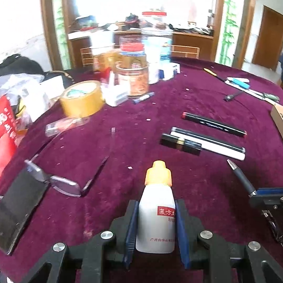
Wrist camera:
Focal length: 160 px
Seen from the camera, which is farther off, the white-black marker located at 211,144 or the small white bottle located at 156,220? The white-black marker
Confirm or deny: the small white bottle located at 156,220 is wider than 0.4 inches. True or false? True
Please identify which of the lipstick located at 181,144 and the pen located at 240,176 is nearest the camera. The pen
